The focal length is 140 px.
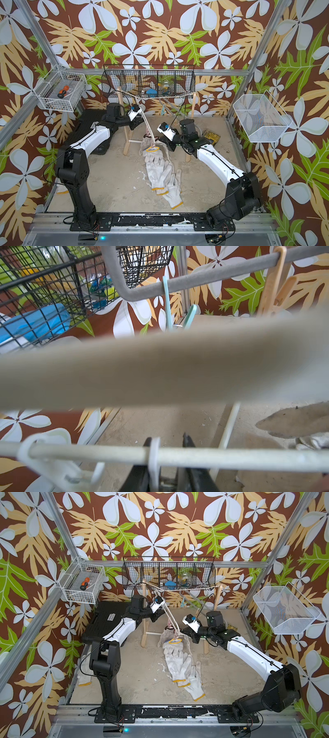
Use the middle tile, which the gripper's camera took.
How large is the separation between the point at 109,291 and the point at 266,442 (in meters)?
0.383

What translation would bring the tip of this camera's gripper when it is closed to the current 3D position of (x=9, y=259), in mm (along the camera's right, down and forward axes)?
(-213, -189, 97)

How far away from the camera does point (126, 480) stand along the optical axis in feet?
0.204

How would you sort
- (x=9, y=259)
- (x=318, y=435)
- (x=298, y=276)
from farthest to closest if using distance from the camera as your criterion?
(x=298, y=276)
(x=318, y=435)
(x=9, y=259)

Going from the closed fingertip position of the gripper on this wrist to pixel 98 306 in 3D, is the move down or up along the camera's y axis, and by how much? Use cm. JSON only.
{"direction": "up", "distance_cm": 13.2}

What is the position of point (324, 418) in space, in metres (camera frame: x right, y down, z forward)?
(0.162, 0.047, 0.133)

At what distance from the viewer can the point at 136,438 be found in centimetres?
34.2

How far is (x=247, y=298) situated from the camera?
1.927 feet

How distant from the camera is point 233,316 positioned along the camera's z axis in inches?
26.34

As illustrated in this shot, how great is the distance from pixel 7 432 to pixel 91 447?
0.960ft

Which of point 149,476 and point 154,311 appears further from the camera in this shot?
point 154,311

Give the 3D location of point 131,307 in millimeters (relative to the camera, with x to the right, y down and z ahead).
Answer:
(-99, -177, 424)

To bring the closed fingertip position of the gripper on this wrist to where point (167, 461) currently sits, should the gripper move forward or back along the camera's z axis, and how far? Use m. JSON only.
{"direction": "back", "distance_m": 0.032}

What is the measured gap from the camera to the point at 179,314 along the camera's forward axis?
0.709 metres

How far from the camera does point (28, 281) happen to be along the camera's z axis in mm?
101

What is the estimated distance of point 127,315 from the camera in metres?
0.418

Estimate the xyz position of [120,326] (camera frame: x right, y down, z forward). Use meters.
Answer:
(-0.126, -0.117, 0.401)

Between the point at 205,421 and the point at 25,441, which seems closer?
the point at 25,441

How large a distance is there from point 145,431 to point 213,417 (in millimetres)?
171

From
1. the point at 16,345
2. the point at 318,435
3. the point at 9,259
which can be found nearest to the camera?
the point at 16,345

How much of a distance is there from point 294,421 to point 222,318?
534 mm

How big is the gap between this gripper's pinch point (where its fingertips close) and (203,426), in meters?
0.257

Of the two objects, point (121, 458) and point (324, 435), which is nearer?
point (121, 458)

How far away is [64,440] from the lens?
1.086ft

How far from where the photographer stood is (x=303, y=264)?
437 mm

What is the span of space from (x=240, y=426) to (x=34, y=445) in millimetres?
344

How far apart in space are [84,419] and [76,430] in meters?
0.025
